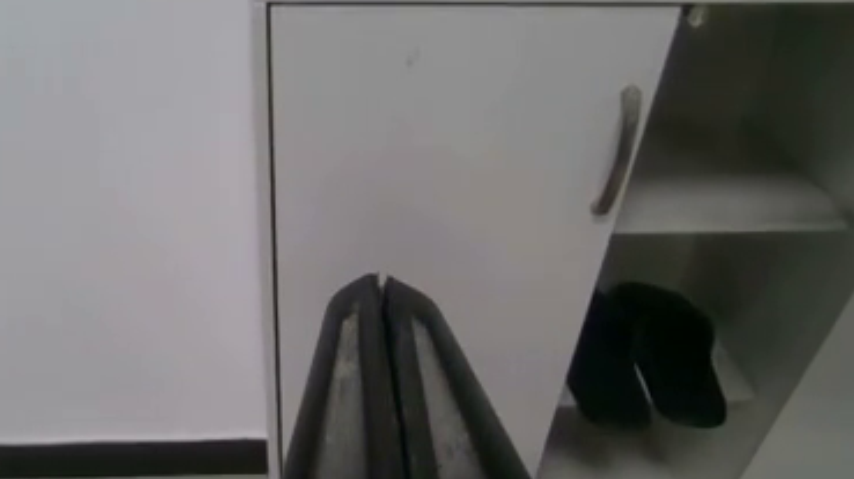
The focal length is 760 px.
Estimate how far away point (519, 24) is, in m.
0.46
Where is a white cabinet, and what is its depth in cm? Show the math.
Pixel: (464, 211)
Edges: (274, 237), (607, 241)
Size in pixels = sqrt((607 - 274)^2 + (241 - 237)^2) = 333 px
True size ≈ 25.2 cm
Depth = focal length * true size / size in pixels = 760 * 25.2 / 333 = 57.5 cm
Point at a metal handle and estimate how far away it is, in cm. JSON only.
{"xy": [621, 153], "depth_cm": 51.6}
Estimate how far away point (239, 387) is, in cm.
107.0
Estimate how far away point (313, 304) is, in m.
0.59
